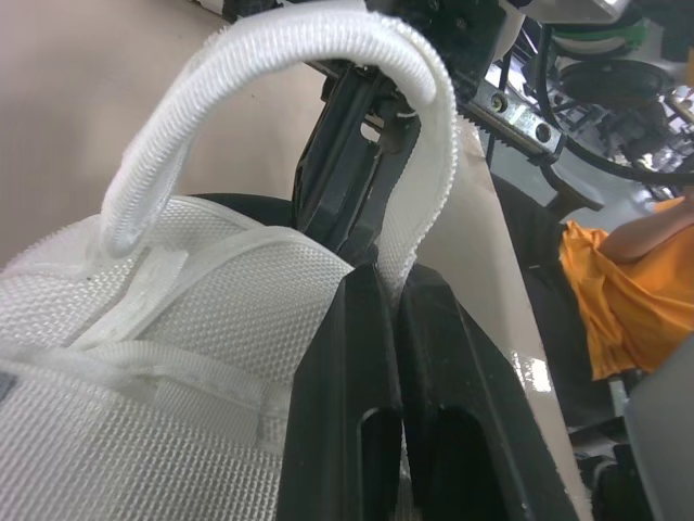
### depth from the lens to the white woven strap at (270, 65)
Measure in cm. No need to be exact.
The white woven strap at (270, 65) sits about 6 centimetres away.

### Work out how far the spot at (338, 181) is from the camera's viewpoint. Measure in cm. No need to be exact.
Its depth is about 13 centimetres.

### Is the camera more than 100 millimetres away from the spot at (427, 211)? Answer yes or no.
no

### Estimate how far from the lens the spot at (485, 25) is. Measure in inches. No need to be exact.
5 inches or so.

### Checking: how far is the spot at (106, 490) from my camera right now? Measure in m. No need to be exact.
Looks like 0.07 metres.

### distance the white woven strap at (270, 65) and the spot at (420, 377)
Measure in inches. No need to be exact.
Best guess: 2 inches.

